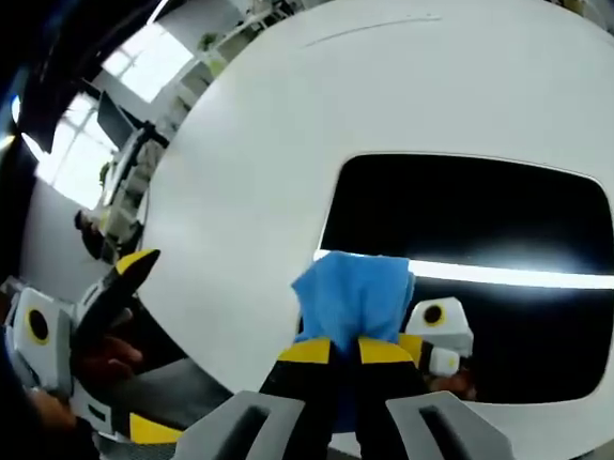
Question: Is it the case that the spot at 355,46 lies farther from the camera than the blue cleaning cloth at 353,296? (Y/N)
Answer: Y

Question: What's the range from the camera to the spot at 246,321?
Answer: 0.180 meters

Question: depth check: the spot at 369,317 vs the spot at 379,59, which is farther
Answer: the spot at 379,59

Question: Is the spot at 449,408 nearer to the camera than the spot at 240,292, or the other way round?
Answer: the spot at 449,408

